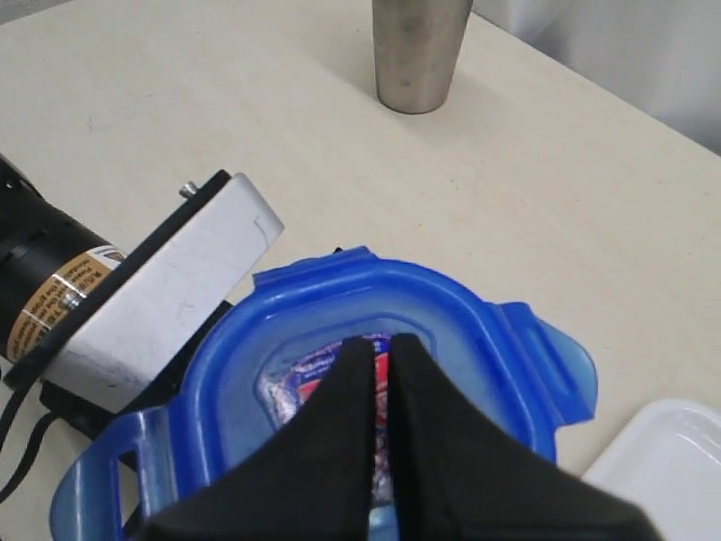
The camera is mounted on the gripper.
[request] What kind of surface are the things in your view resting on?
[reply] A plain beige tabletop.
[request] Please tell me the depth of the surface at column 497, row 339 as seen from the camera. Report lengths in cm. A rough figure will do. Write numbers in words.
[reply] thirteen centimetres
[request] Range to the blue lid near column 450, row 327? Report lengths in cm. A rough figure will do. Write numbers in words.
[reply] fourteen centimetres
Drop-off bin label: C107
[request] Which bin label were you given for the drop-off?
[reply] The drop-off bin label is C107.
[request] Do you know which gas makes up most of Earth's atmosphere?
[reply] Nitrogen.
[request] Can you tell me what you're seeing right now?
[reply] I see a blue-rimmed container with a wrapped red item in it, next to a black and white device, with a metal cup and a white object nearby.
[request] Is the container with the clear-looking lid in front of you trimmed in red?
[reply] No, its rim is blue.
